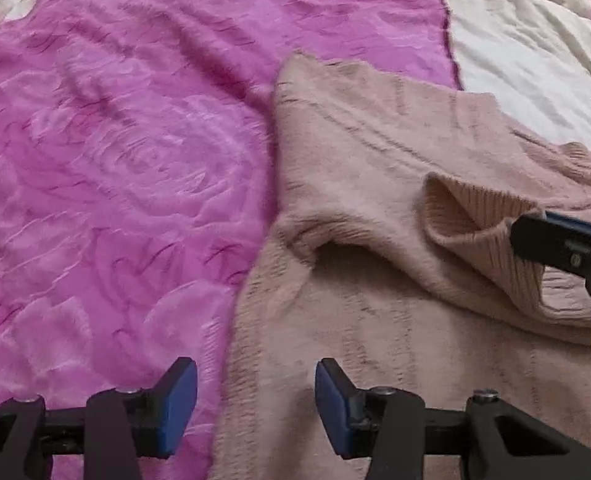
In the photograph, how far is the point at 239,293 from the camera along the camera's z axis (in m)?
0.19

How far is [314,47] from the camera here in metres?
0.37

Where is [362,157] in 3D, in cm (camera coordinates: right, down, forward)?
(3.6, -4.4, 24.1)

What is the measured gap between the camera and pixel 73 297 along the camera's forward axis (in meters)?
0.17

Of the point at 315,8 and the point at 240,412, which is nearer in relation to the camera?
the point at 240,412

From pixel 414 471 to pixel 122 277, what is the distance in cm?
15.4

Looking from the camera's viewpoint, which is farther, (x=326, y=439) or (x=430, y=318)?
(x=430, y=318)

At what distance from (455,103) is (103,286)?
297mm

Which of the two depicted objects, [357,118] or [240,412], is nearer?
[240,412]

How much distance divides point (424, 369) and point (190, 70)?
25.2 cm

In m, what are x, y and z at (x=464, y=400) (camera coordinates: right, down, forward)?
(0.076, 0.069, 0.185)

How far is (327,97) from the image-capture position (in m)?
0.28

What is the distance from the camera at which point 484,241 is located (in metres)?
0.20

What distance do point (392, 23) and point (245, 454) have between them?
0.45 meters

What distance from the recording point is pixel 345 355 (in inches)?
7.41

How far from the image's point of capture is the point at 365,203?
0.22 meters

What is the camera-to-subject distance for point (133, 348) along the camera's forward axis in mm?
169

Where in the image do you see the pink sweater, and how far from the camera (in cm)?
(384, 171), 24.3 cm

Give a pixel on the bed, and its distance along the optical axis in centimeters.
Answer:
[70,195], 21.1 centimeters
